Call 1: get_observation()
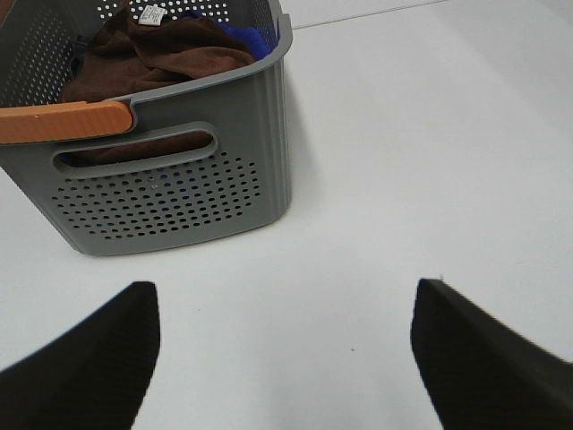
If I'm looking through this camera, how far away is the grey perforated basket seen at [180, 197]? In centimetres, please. approximately 37.9 centimetres
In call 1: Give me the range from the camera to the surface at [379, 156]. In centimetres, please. approximately 50.5 centimetres
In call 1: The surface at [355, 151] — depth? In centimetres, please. approximately 51.3 centimetres
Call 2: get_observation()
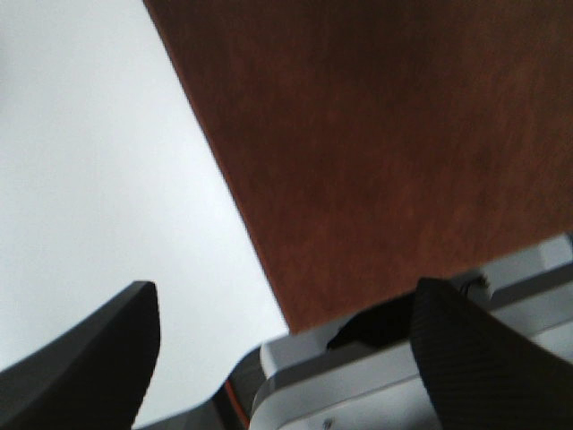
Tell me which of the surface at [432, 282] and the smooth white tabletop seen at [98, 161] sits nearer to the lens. the surface at [432, 282]
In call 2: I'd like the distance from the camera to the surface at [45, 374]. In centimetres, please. approximately 7.4 centimetres
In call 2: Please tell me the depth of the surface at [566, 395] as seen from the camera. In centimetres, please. approximately 6.7 centimetres
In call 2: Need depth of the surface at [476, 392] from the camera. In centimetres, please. approximately 8.8 centimetres
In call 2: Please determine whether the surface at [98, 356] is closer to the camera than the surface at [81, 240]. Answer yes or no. yes
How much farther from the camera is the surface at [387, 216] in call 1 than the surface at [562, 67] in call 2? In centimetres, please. 20.3 centimetres
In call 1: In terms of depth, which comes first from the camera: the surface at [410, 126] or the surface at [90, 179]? the surface at [90, 179]
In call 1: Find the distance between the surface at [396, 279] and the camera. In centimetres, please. approximately 40.2 centimetres
